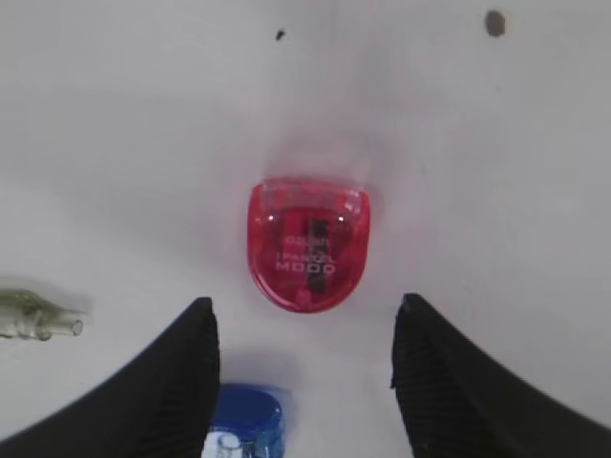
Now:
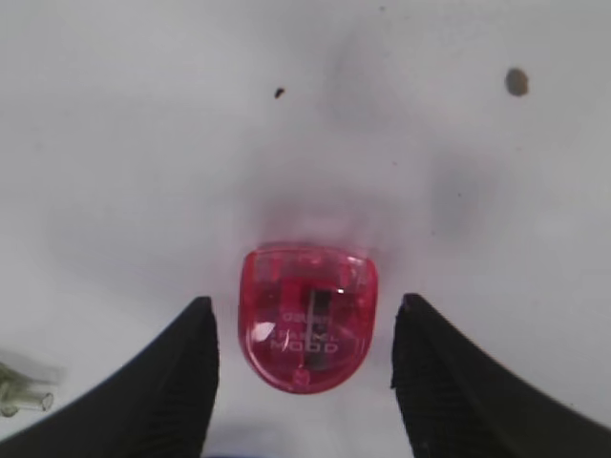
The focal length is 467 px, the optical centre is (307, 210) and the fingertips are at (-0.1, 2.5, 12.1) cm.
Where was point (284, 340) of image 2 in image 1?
[287, 261]
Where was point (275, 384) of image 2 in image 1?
[281, 303]
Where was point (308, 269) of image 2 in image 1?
[309, 200]
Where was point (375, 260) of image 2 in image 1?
[369, 192]
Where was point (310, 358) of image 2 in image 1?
[311, 278]
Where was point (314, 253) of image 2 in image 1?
[314, 186]
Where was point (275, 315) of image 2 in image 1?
[279, 239]
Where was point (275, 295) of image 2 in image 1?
[279, 222]
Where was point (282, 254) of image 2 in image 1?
[285, 186]
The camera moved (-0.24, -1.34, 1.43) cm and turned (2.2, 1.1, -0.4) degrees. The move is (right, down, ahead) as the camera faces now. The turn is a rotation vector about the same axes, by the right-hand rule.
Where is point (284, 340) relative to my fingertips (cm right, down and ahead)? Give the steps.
Match in image 1: (287, 261)
Lens distortion: small
Without the rotation = (287, 261) rotated by (-2.2, -1.1, 0.4) degrees = (277, 279)
Disparity in y = 279 - 340 = -61 px
Pixels from centre = 279 - 210 = 69 px
Depth = (focal length · move down - pixels from centre · move ahead) / disparity = (467 · (-1.34) - 69 · 1.43) / (-61) = (-625.78 - 98.67) / (-61) = -724.45 / (-61) = 11.9 cm
Right of the camera = (x - centre x) · depth / focal length = (284 - 307) · 11.9 / 467 = -0.6 cm
Down from the camera = (y - centre y) · depth / focal length = (340 - 210) · 11.9 / 467 = 3.3 cm
From the fingertips = (right, down, depth) - fingertips = (-0.6, 3.3, 11.9) - (-0.1, 2.5, 12.1) = (-0.5, 0.8, -0.2) cm
Between the fingers? yes
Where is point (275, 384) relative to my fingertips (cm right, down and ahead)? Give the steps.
Match in image 1: (281, 303)
Lens distortion: small
Without the rotation = (281, 303) rotated by (-2.2, -1.1, 0.4) degrees = (271, 322)
Disparity in y = 322 - 384 = -62 px
Pixels from centre = 322 - 210 = 112 px
Depth = (focal length · move down - pixels from centre · move ahead) / disparity = (467 · (-1.34) - 112 · 1.43) / (-62) = (-625.78 - 160.16) / (-62) = -785.94 / (-62) = 12.7 cm
Right of the camera = (x - centre x) · depth / focal length = (275 - 307) · 12.7 / 467 = -0.9 cm
Down from the camera = (y - centre y) · depth / focal length = (384 - 210) · 12.7 / 467 = 4.7 cm
From the fingertips = (right, down, depth) - fingertips = (-0.9, 4.7, 12.7) - (-0.1, 2.5, 12.1) = (-0.8, 2.2, 0.6) cm
Between the fingers? no
